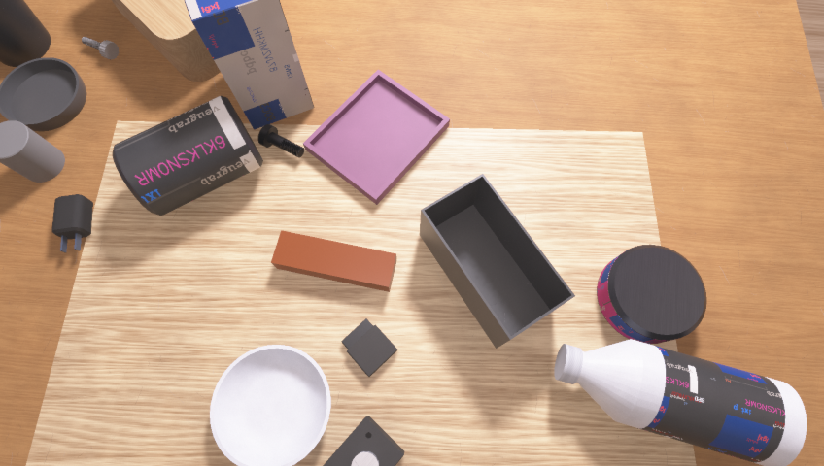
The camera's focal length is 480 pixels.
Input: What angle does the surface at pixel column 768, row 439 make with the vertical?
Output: 59°
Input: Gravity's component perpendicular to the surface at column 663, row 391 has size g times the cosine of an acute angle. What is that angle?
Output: 10°
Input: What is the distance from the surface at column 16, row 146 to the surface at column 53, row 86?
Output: 4.4in
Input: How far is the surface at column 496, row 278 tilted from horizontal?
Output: 0°
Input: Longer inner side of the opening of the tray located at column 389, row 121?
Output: 4.2in
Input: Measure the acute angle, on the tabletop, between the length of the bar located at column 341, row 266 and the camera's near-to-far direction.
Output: 79°
